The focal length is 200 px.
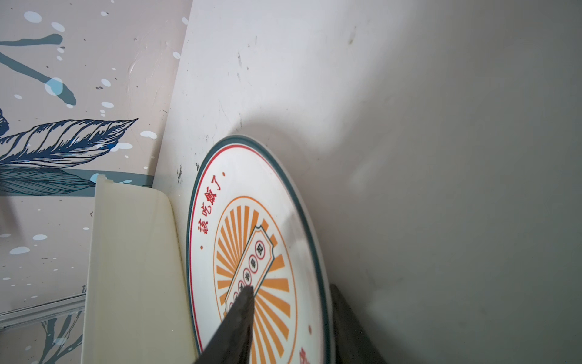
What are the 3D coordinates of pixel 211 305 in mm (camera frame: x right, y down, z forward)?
(-73, 110, 188)

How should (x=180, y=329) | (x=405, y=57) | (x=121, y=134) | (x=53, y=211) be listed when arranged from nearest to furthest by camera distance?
(x=405, y=57)
(x=180, y=329)
(x=121, y=134)
(x=53, y=211)

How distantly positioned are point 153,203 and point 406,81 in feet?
1.10

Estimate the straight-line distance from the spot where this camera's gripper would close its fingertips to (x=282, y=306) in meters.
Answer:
0.02

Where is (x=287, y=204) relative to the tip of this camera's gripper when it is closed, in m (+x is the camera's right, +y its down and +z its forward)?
(0.000, -0.038, 0.015)

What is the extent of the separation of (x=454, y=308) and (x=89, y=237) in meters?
0.79

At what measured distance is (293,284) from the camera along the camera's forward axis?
0.11 metres

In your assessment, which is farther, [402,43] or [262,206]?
[262,206]

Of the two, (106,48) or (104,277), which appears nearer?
(104,277)

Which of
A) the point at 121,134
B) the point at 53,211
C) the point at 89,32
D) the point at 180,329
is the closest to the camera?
the point at 180,329

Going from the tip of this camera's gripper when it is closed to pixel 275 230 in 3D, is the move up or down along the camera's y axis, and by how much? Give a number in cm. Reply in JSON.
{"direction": "up", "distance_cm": 2.3}

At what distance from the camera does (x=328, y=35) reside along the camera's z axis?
102 mm

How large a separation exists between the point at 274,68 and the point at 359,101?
7.1 cm

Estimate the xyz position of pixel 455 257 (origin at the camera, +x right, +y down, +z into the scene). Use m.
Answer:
(0.051, 0.023, 0.063)

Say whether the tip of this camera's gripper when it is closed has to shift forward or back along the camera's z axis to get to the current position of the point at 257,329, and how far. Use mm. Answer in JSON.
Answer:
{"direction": "forward", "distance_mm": 38}

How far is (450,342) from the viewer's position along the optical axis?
0.209 feet

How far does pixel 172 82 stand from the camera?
14.08 inches

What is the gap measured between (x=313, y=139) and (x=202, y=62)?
211 millimetres

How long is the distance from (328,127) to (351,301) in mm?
75

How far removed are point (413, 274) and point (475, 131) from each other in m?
0.05

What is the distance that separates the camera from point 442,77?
6.7 centimetres

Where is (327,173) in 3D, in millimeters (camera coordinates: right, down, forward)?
(18, -2, 101)

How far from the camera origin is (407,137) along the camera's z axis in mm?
74

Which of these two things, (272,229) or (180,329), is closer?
(272,229)

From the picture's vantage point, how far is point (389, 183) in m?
0.08

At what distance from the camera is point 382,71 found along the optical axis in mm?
82

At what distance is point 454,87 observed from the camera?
0.210 ft
